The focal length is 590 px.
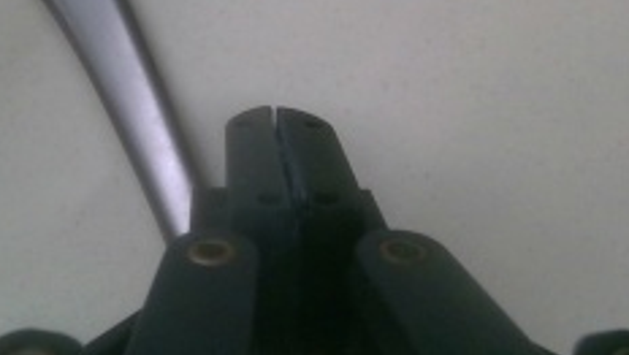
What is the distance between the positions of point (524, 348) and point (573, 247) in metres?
0.066

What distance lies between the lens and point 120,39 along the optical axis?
0.375 feet

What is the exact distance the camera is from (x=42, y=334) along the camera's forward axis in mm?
59

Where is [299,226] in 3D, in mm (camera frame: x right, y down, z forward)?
(-2, 6, 78)

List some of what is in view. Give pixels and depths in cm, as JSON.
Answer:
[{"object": "metal utensil handle", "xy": [93, 33], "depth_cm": 11.4}]

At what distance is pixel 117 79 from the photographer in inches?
4.44

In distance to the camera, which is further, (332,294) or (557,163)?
(557,163)

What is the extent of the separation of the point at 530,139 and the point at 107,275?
0.087m

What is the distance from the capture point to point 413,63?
4.86 inches

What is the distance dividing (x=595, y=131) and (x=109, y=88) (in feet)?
0.317

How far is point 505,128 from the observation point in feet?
0.405

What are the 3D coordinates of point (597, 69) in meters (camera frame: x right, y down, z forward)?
(0.056, -0.022, 0.128)

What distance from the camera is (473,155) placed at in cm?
12.2

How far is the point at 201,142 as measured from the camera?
0.116 meters

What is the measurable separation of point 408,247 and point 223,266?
0.023m

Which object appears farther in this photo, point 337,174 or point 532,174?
point 532,174

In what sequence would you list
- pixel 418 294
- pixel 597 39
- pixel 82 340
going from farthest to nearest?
1. pixel 597 39
2. pixel 82 340
3. pixel 418 294

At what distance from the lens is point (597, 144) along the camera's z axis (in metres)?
0.125
